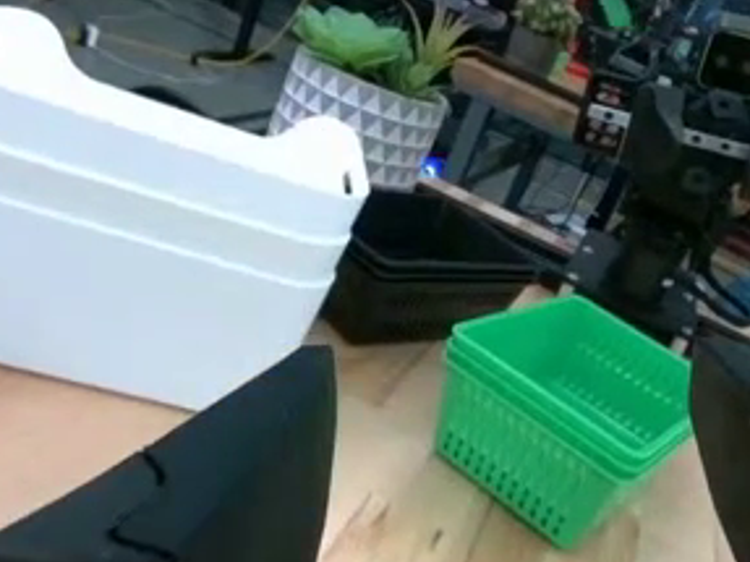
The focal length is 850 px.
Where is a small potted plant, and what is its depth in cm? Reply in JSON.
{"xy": [544, 16], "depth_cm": 216.9}
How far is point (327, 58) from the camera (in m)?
0.663
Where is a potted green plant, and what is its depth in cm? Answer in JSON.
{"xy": [364, 71], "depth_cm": 66.8}
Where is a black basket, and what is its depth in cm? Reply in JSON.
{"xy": [435, 273], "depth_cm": 52.7}
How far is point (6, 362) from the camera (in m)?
0.376
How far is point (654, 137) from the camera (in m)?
0.570
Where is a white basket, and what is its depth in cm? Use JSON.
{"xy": [40, 291], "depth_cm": 36.3}
